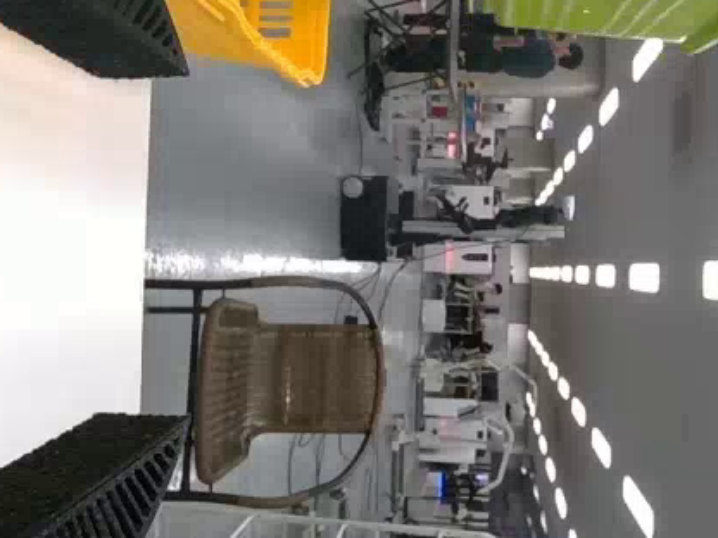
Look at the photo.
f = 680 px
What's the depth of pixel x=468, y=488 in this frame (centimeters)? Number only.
854

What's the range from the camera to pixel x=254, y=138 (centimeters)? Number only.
304

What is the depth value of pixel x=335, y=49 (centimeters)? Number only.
443

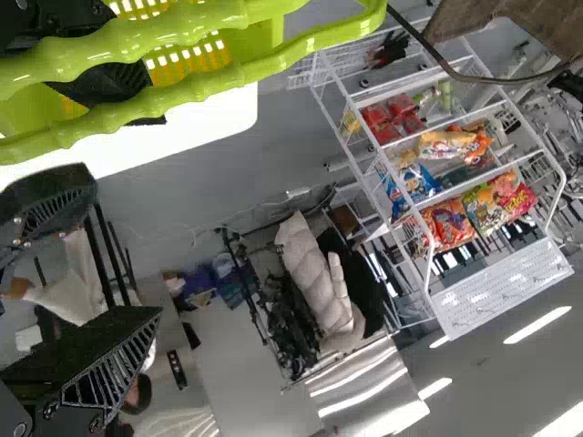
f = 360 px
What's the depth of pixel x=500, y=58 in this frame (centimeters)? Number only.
270

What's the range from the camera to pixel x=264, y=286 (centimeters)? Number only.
320

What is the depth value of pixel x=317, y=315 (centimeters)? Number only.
339

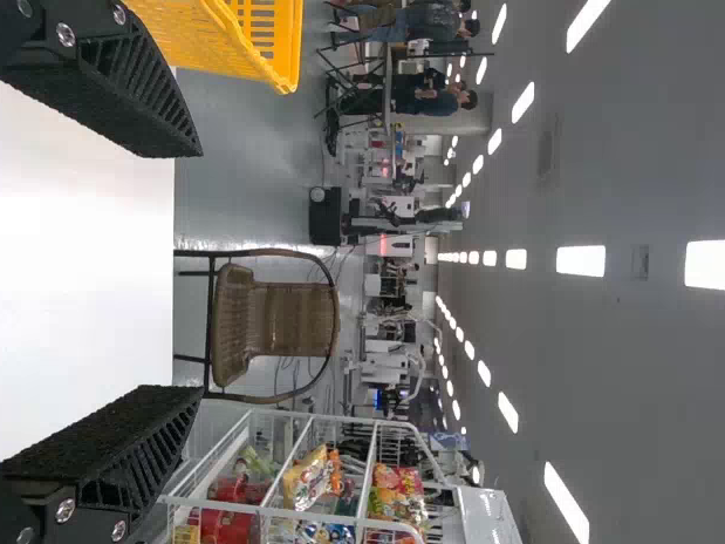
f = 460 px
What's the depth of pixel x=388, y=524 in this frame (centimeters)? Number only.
123

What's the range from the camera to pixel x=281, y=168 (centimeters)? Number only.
365

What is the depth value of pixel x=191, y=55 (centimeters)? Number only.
47

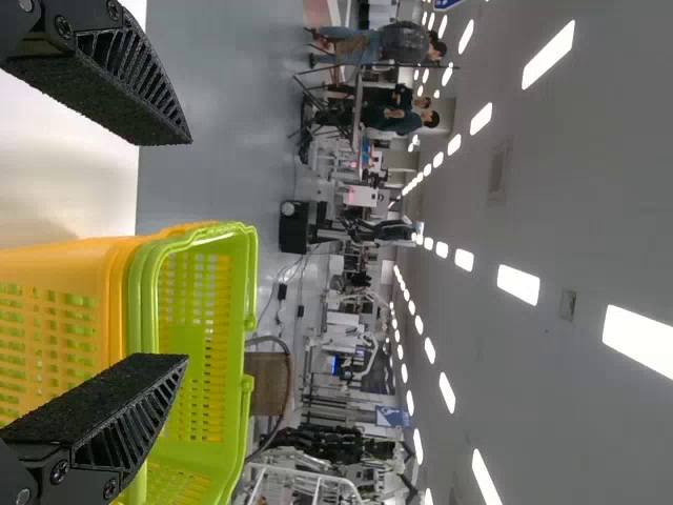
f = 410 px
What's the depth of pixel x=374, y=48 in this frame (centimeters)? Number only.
532

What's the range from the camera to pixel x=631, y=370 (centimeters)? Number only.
256

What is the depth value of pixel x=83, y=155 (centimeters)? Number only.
51

